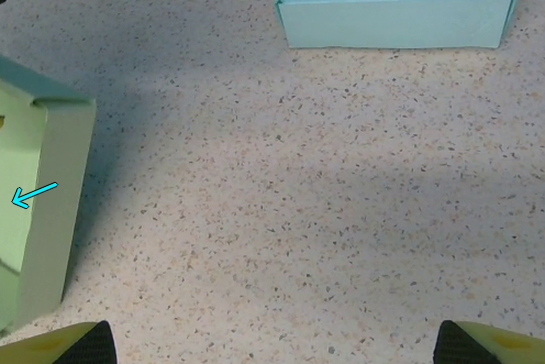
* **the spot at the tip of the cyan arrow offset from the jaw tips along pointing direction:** 0.192 metres
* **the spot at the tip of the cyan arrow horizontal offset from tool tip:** left: 0.179 metres
